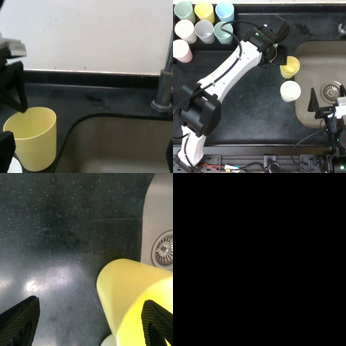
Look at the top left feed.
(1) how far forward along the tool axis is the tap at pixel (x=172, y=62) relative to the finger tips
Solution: 28.0cm
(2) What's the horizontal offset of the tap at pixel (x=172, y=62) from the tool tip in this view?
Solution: right by 18.3cm
